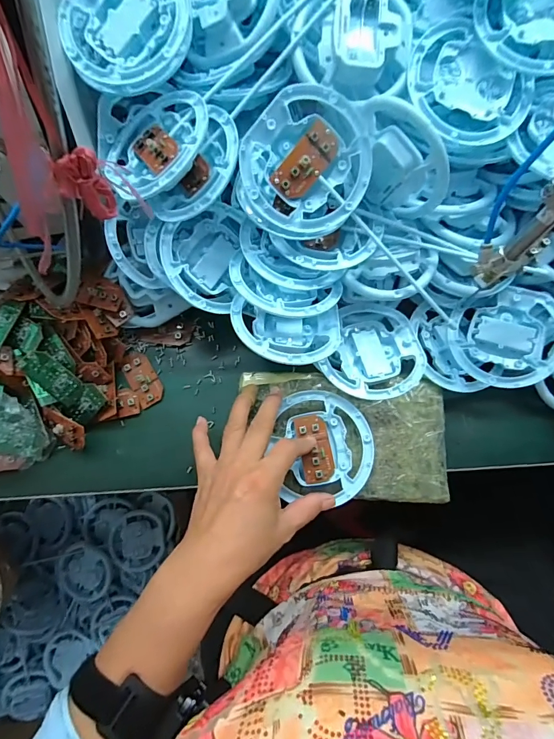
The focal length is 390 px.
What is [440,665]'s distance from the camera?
0.21 meters

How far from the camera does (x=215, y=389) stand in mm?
412

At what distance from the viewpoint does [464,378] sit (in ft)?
1.28

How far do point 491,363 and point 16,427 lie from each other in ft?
1.56

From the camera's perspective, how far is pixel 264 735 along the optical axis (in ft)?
0.59

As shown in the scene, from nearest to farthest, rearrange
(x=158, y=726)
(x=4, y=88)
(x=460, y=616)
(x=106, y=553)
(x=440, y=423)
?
(x=4, y=88) → (x=158, y=726) → (x=460, y=616) → (x=440, y=423) → (x=106, y=553)

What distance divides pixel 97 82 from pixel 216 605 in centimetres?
41.7

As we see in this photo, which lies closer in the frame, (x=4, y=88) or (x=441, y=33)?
(x=4, y=88)

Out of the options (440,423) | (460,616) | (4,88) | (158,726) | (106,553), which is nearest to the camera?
(4,88)

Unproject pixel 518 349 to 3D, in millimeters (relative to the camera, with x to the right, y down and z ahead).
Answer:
(241, -20, 385)

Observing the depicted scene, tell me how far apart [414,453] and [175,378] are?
0.839 feet

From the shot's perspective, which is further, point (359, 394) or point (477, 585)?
point (477, 585)

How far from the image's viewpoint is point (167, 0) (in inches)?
12.11

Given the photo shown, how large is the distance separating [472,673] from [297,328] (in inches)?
10.47

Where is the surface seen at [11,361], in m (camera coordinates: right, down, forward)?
(-0.258, -0.008, 0.374)

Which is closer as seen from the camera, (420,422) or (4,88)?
(4,88)

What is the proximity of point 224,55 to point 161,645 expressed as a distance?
457mm

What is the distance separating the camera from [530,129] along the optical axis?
0.33 m

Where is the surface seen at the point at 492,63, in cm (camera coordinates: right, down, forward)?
(17.9, -25.5, 32.1)

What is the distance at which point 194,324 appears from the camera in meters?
0.43

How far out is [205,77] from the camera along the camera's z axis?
33.4 centimetres

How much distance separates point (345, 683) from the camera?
0.19m

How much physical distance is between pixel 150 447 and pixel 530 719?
1.117 feet
